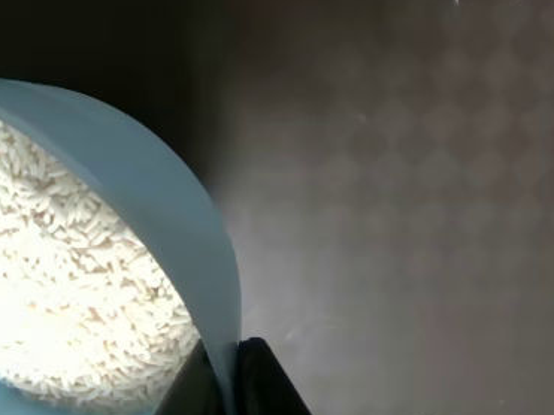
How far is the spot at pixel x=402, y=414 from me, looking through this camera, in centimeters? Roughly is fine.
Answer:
21 centimeters
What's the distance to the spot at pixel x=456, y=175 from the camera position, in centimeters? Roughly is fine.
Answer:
18 centimeters
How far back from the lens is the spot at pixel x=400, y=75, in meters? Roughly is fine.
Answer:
0.16 meters
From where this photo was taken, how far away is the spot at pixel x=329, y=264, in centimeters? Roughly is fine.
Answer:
18 centimeters
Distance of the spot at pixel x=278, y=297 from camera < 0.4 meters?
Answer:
yes
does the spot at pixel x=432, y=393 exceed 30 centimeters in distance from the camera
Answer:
no
